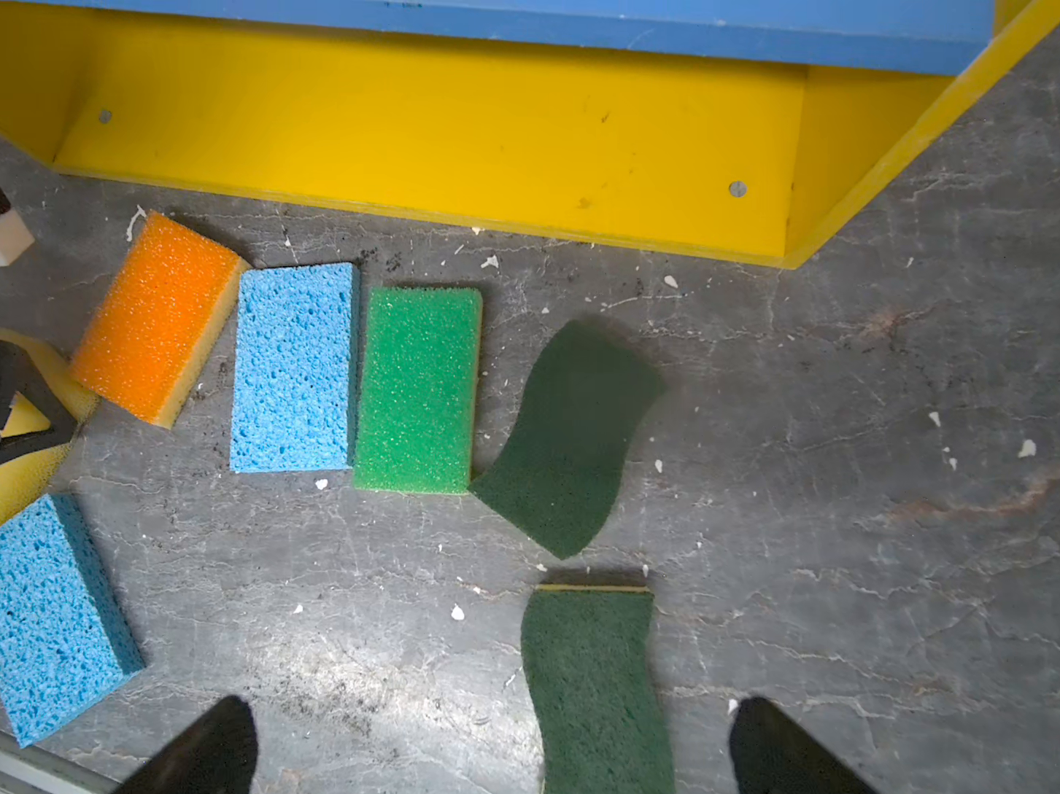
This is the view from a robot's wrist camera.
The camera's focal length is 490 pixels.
### After swapping the orange sponge at (x=155, y=326) with the wavy dark green sponge at (x=548, y=484), is the orange sponge at (x=155, y=326) on the left or right side of the wavy dark green sponge at (x=548, y=484), as seen by the camera?
(A) right (B) left
A

### If a laser pointer's dot moved from the bright green sponge at (x=422, y=323) to the light blue sponge at (x=52, y=630) on a screen displaying this picture, would it travel right or left?
(A) left (B) right
A

### Seen through the front of a slide of this image, which side holds the blue board at (x=869, y=34), right or left?
(A) left (B) right
B

### Is the wavy dark green sponge at (x=548, y=484)'s pixel column index in the image lower than the light blue sponge at (x=52, y=630)'s?
(A) no (B) yes
A

